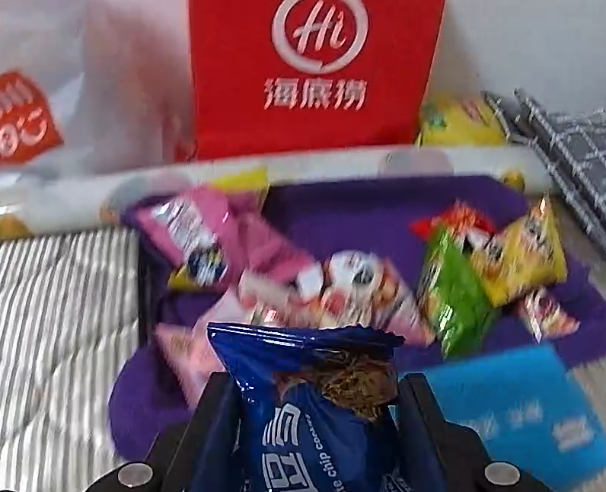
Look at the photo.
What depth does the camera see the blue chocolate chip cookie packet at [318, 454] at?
4.0 inches.

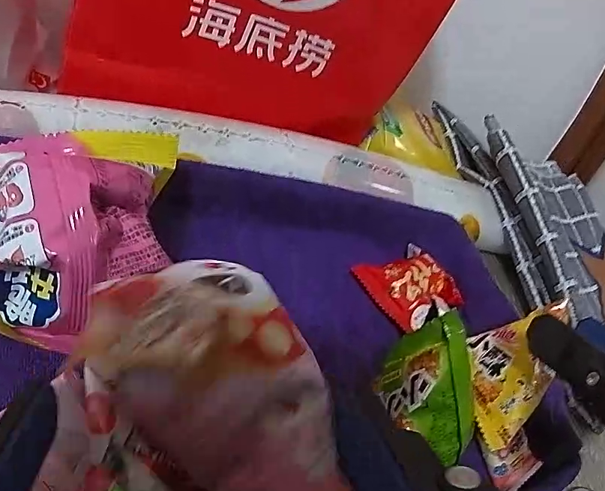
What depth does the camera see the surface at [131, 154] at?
6.8 inches.

